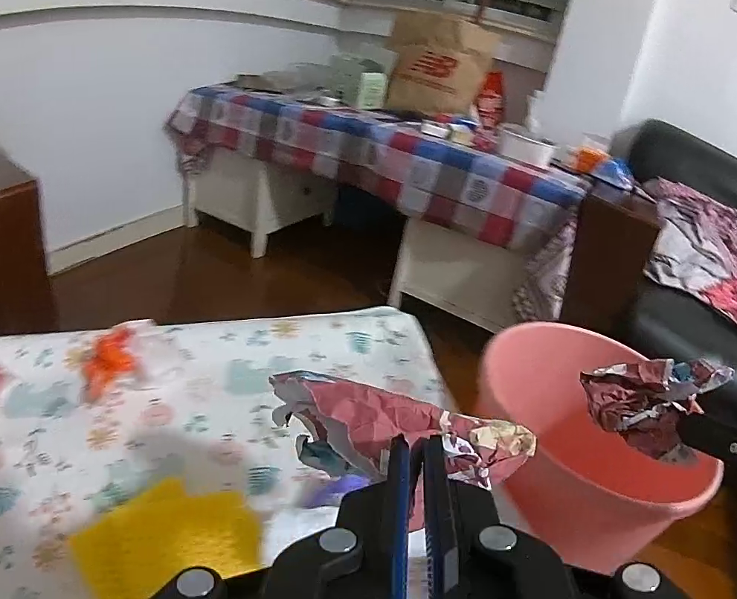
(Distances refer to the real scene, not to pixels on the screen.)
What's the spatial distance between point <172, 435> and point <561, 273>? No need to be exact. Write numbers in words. Thirty-five inches.
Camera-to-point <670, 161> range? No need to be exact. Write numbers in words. Forty-six inches.
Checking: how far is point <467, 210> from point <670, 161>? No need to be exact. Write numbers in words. Twenty-nine inches.
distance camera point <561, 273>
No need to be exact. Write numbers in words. Thirty-eight inches.
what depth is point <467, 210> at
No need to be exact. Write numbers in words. Forty-two inches.
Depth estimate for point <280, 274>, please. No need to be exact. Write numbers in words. Fifty-eight inches.
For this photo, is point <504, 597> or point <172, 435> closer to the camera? Point <504, 597>.
